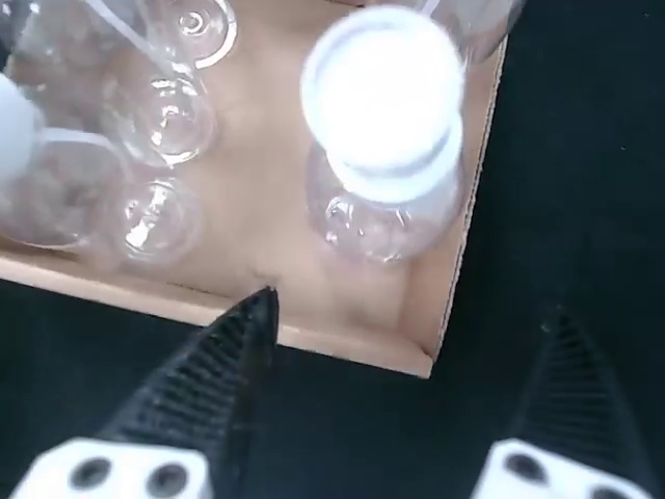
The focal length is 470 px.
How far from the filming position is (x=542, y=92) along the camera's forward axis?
208 mm

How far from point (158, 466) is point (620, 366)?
191mm

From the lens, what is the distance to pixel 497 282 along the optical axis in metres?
0.199

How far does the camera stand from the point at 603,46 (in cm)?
21.1

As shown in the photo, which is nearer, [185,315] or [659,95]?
[185,315]

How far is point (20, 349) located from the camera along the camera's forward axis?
0.639 ft

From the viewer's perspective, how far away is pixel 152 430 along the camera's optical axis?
8.4cm

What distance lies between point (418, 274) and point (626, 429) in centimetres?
10.9

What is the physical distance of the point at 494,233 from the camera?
0.201 m

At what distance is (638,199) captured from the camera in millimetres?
203

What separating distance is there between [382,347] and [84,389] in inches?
4.99

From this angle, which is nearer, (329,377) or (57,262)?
(57,262)

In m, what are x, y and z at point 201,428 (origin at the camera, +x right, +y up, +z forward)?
(-0.023, -0.033, 0.086)

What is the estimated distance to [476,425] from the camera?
19.2cm

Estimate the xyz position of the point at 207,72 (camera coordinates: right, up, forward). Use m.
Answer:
(-0.052, 0.075, 0.206)

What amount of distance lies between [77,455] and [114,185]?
0.144 metres

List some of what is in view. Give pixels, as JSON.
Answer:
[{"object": "white-capped bottle", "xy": [384, 208]}]
